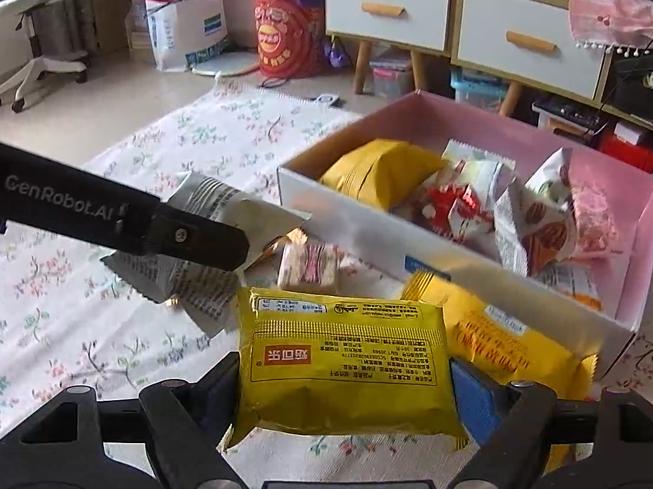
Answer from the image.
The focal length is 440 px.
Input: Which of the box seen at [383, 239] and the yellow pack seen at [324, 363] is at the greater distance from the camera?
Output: The box
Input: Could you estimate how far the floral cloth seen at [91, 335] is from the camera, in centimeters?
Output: 24.2 centimeters
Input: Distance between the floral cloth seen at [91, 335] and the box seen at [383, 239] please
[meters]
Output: 0.196 meters
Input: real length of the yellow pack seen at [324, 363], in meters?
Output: 0.061 meters
